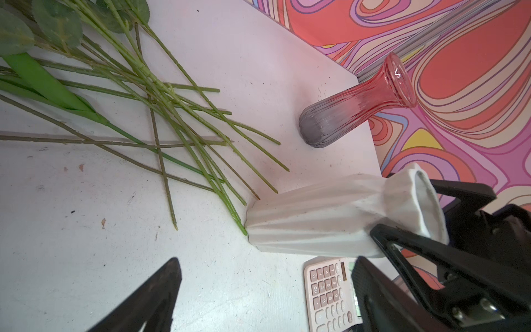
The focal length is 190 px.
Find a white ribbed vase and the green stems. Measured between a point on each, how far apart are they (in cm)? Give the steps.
White ribbed vase: pixel (310, 221), depth ≈ 19.8 cm
Green stems: pixel (172, 114), depth ≈ 28.3 cm
Offset across the image ≈ 22.9 cm
Depth offset = 28.3 - 19.8 = 8.5 cm
Straight-line distance = √(offset across the image² + depth offset²) = √(22.9² + 8.5²) = 24.4 cm
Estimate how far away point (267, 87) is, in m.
0.43
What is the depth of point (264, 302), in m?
0.30
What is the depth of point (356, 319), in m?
0.38
